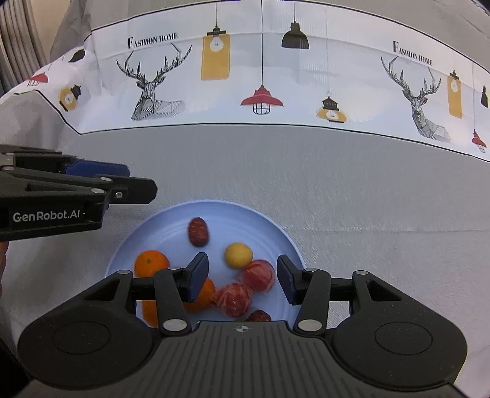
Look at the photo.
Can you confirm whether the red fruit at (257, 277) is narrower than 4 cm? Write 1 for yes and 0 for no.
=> 1
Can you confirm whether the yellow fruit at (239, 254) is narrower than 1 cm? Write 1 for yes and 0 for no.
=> 0
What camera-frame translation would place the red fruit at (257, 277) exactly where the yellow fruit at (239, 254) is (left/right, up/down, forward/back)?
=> 1.7 cm to the left / 1.7 cm up / 2.0 cm forward.
